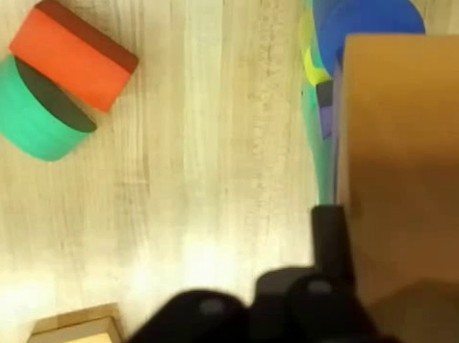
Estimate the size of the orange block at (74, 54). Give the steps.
Actual span ≈ 7.4 cm
Opposite edges: (24, 21), (122, 87)
Span in pixels = √((122 − 24)² + (87 − 21)²) = 118 px
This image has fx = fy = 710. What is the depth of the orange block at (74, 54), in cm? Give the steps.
Distance from the camera = focal length × actual span ÷ span in pixels = 710 × 7.4 ÷ 118 = 44.5 cm
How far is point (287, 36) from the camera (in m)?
0.51
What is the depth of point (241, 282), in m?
0.60
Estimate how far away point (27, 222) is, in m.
0.56
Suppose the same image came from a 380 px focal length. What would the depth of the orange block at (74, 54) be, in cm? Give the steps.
Distance from the camera = focal length × actual span ÷ span in pixels = 380 × 7.4 ÷ 118 = 23.8 cm
